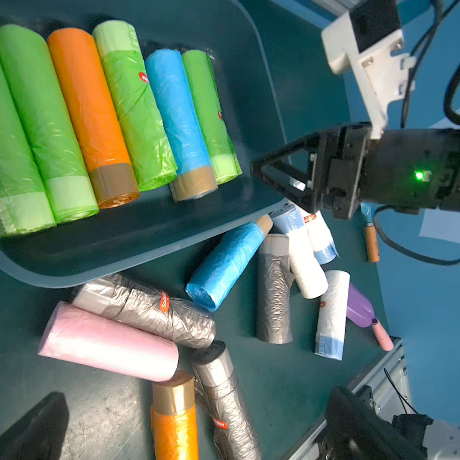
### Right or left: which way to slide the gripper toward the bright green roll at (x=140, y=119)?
That's left.

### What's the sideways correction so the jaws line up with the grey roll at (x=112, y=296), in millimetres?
Looks like 74 millimetres left.

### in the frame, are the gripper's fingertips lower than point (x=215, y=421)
No.

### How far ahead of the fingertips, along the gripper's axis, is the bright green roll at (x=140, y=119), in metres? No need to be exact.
About 0.21 metres.

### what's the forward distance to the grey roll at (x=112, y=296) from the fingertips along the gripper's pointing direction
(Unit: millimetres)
It's 125 millimetres.

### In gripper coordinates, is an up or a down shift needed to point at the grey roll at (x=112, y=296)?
Move the gripper down.

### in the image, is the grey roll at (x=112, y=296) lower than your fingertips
No.

